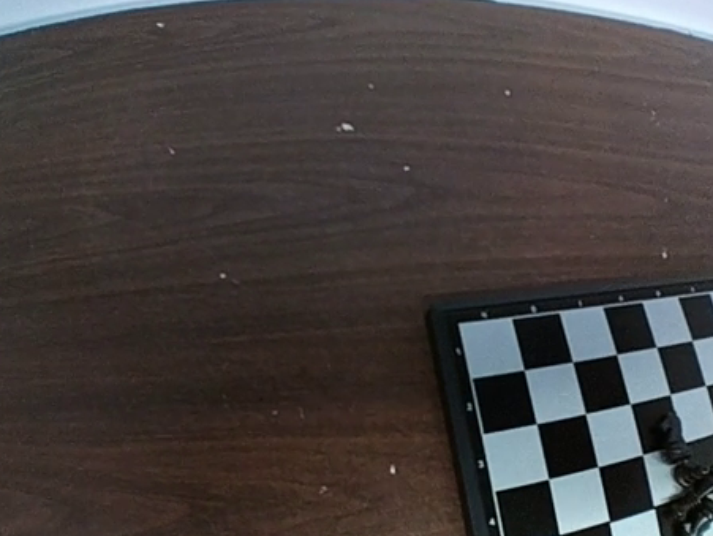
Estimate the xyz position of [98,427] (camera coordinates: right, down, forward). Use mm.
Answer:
(-150, 89, 274)

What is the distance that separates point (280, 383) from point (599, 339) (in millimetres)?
191

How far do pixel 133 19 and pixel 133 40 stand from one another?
0.111ft

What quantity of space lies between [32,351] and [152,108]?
201 mm

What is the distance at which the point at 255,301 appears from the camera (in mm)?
314

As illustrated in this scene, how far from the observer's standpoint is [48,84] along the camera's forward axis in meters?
0.40

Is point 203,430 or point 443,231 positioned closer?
point 203,430

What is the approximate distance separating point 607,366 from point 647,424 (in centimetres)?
4.4

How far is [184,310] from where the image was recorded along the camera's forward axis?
309 mm

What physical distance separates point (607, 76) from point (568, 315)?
266mm

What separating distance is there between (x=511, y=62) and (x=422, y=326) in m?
0.26

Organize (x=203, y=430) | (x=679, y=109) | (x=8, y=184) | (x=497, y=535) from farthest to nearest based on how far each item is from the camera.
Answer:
(x=679, y=109)
(x=8, y=184)
(x=203, y=430)
(x=497, y=535)

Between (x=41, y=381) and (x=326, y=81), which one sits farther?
(x=326, y=81)

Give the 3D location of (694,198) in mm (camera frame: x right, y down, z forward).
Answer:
(276, -62, 375)

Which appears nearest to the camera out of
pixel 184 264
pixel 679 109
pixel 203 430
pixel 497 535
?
pixel 497 535

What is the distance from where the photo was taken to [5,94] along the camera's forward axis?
39.1 cm

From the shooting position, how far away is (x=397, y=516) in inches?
10.30

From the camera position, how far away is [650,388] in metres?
0.28

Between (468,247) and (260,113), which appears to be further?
(260,113)

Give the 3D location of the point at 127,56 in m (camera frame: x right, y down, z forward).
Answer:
(-0.199, -0.185, 0.411)

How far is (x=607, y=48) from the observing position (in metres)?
0.46

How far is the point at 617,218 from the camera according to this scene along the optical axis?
358mm

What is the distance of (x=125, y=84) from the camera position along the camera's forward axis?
39.5 cm
